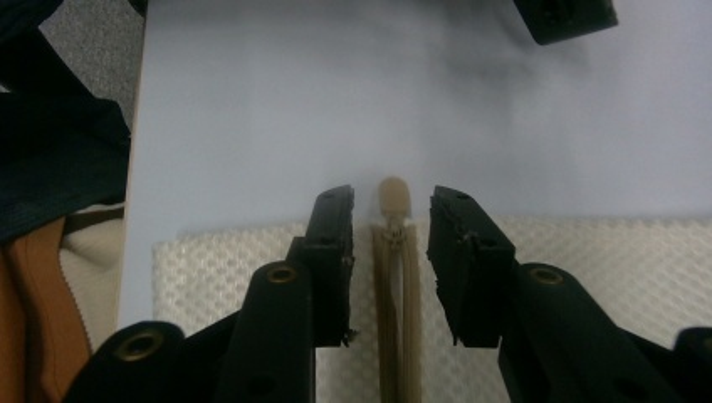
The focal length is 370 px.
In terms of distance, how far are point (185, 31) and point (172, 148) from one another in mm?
52

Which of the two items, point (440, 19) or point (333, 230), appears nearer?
point (333, 230)

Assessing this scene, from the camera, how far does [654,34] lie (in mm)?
158

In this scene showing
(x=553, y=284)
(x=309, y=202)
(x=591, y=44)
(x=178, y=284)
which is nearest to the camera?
(x=553, y=284)

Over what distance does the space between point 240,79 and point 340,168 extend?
0.055 meters

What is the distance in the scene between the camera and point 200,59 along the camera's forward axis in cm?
14.8

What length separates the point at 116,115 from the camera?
1.079ft

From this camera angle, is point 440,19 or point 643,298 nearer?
point 643,298

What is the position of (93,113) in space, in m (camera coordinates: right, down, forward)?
(-0.229, -0.077, 0.317)

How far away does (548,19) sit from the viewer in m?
0.125

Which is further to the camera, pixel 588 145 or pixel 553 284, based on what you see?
pixel 588 145

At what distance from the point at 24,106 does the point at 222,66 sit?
0.830 feet

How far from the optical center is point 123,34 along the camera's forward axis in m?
0.876

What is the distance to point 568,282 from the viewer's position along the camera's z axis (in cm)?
6.8

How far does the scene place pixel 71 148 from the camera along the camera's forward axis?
290mm

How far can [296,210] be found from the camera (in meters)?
0.135

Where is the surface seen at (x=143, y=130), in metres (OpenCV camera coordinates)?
(-0.082, -0.027, 0.140)

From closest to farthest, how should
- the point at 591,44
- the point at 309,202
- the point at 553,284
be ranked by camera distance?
1. the point at 553,284
2. the point at 309,202
3. the point at 591,44

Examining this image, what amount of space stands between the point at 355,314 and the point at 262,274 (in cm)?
5.9

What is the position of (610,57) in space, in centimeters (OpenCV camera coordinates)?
(10.9, -6.1, 15.5)

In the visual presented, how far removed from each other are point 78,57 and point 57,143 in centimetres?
77.1

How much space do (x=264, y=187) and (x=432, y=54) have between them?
0.289 ft

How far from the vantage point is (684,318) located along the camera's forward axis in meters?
0.124
